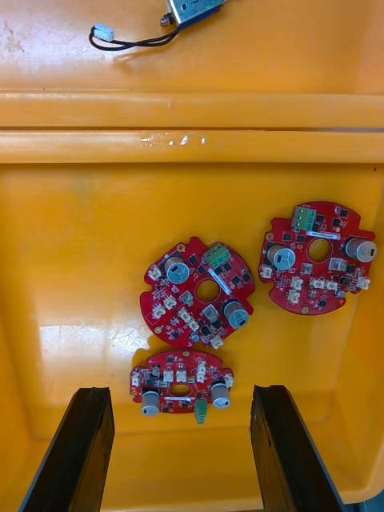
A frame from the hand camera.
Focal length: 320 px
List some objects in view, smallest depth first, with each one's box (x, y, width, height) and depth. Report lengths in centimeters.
- yellow plastic bin: [0, 0, 384, 511], 14.9 cm
- red circuit board: [258, 202, 116, 113], 24.7 cm
- red circuit board: [140, 237, 114, 112], 24.7 cm
- red circuit board: [130, 350, 104, 64], 26.7 cm

